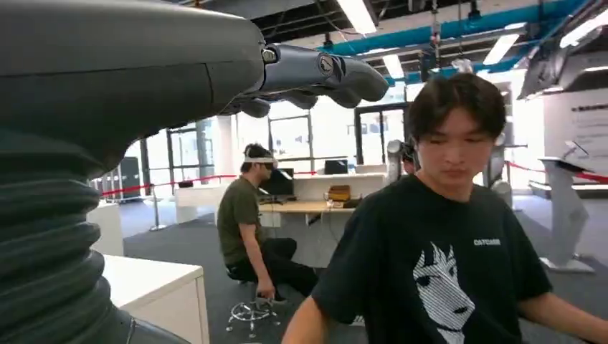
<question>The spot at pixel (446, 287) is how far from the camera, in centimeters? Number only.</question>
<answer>65.4</answer>
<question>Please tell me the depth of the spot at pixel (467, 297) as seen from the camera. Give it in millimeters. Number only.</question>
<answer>655</answer>
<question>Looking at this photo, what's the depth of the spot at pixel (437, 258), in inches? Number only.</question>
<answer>26.1</answer>
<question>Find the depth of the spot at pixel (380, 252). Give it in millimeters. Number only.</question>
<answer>684</answer>
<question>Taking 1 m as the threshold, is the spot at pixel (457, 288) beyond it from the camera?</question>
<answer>no</answer>
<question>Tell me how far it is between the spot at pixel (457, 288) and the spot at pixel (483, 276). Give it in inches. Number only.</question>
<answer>2.6</answer>
